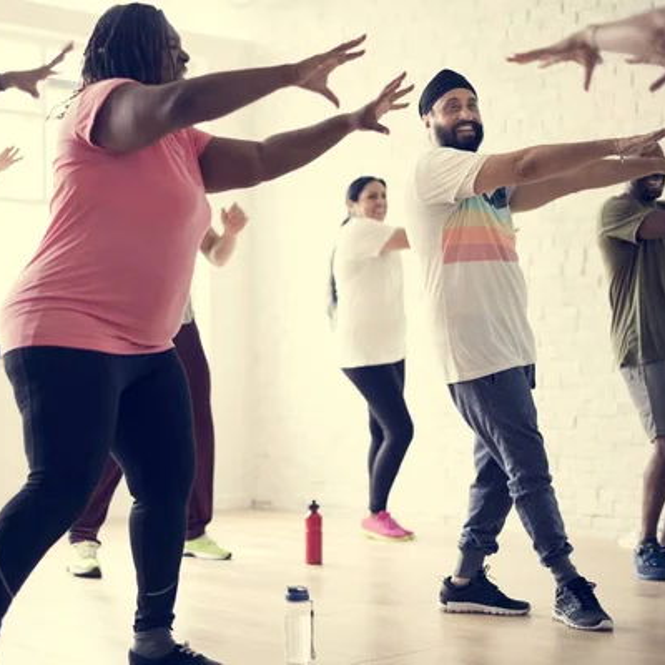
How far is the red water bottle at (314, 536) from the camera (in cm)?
515.6
